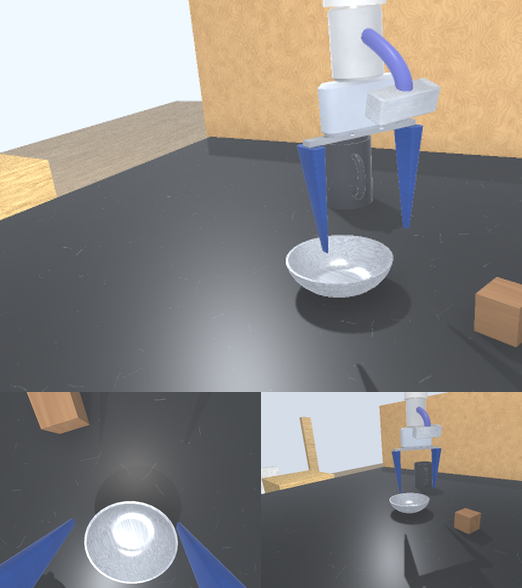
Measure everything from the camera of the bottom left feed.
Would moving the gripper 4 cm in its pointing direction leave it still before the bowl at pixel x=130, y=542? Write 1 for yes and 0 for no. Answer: 1
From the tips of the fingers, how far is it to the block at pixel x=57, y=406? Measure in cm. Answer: The block at pixel x=57, y=406 is 13.2 cm away.
